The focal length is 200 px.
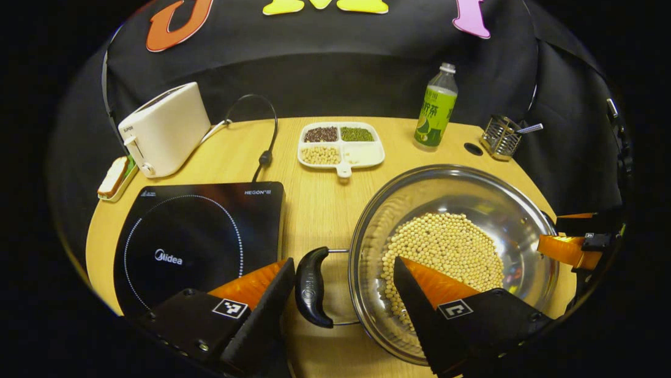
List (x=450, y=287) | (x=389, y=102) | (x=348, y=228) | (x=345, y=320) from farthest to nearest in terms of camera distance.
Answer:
1. (x=389, y=102)
2. (x=348, y=228)
3. (x=345, y=320)
4. (x=450, y=287)

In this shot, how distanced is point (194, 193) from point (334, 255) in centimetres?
20.2

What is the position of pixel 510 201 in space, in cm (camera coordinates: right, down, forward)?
(22.8, 2.3, 17.9)

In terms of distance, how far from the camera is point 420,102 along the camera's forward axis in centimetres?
50.3

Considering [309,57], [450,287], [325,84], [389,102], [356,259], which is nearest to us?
[450,287]

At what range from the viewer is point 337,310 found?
165mm

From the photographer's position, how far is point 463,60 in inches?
14.99

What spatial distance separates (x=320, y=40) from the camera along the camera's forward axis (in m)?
0.348

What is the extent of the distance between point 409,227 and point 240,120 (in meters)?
0.522

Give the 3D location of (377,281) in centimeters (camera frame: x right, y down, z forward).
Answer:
(4.0, 10.6, 17.1)

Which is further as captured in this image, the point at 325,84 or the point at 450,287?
the point at 325,84

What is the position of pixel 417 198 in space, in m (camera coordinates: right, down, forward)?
(0.097, 0.014, 0.215)

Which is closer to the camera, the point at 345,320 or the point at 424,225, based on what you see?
the point at 345,320

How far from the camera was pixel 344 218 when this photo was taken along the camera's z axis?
25.0 cm

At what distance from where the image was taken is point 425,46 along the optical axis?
360 mm

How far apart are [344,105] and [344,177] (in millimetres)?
325

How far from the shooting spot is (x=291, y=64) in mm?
389

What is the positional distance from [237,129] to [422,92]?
53.8 centimetres

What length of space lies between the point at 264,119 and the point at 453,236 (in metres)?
0.494

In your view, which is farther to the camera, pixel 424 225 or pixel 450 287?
pixel 424 225

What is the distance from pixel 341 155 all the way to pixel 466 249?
0.809ft

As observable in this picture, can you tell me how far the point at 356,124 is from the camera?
393mm

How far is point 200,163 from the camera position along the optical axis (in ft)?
1.058
